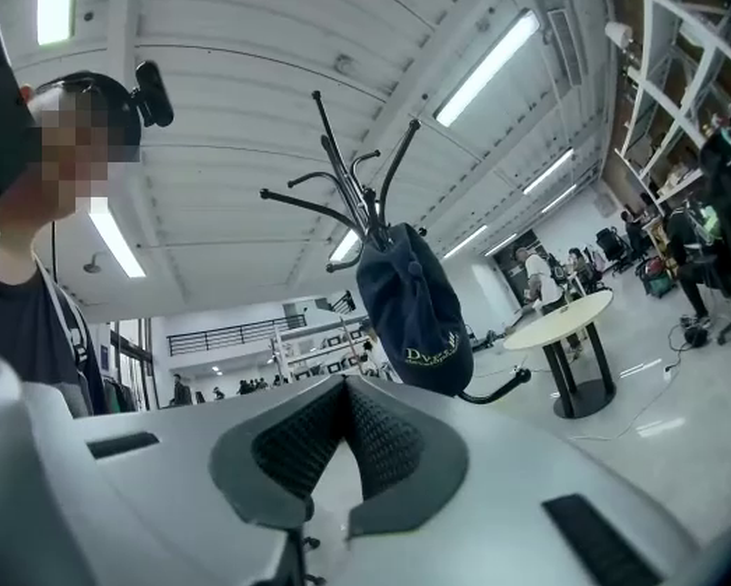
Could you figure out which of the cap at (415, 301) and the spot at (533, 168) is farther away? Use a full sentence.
Of the pair the cap at (415, 301) and the spot at (533, 168), the one farther out is the spot at (533, 168).
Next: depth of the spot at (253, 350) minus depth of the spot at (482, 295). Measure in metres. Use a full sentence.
Relative to the camera, the spot at (253, 350) is deeper than the spot at (482, 295) by 1.36 m.
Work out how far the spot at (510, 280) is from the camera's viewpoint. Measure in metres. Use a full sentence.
The distance from the camera to the spot at (510, 280) is 5.44 m.
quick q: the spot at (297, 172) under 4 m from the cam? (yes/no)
Yes.
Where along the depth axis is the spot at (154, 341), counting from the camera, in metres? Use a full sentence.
Along the camera's viewing axis, the spot at (154, 341) is 4.84 m out.
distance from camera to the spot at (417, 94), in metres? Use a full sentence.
The range from the camera to the spot at (417, 94) is 1.28 m.
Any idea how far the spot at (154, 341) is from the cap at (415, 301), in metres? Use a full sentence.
Measured in 3D, the distance from the spot at (154, 341) to the cap at (415, 301) is 8.30 m.
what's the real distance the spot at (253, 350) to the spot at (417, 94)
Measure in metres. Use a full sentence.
Taking depth into account, the spot at (253, 350) and the spot at (417, 94) are 7.57 m apart.
